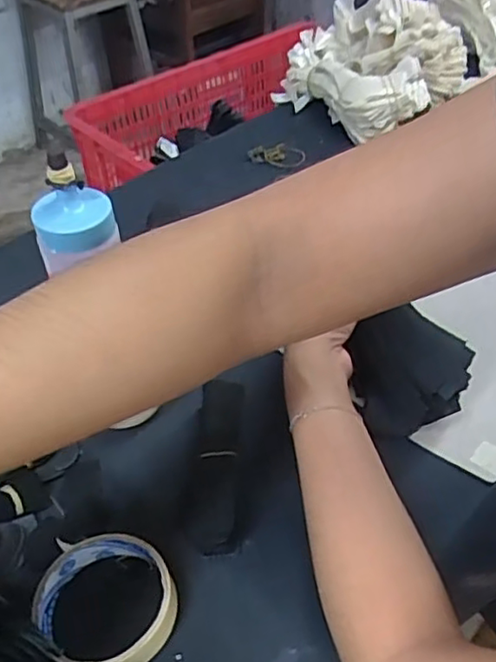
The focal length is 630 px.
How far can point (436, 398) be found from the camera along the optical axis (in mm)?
436

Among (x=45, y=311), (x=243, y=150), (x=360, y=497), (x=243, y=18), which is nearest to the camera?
(x=45, y=311)

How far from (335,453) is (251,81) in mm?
1076

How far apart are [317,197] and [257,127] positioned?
0.555 meters

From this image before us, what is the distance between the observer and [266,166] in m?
0.753

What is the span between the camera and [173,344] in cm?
27.2

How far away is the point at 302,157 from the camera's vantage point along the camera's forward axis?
754 millimetres

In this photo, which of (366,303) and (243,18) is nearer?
(366,303)

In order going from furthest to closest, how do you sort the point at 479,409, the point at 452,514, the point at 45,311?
the point at 479,409, the point at 452,514, the point at 45,311

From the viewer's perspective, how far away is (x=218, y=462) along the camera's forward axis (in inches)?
16.65

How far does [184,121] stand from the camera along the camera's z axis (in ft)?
4.142

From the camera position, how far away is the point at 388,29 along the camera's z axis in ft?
2.608

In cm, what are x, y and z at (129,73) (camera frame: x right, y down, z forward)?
(-38.4, -83.7, 217.9)

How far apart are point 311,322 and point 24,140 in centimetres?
211.8

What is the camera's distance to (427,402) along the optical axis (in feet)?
1.424

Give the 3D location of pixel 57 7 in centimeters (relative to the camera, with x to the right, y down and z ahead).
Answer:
(-51.6, -87.7, 184.5)

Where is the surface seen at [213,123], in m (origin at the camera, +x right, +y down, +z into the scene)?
(-0.061, -0.377, 1.204)

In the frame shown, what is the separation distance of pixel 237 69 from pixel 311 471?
3.484 feet

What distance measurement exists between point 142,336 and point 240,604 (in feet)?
0.695

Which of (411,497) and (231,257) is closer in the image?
(231,257)

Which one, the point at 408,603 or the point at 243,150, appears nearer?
the point at 408,603

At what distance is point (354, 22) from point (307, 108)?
0.428 ft

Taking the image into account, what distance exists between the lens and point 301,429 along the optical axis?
1.325ft
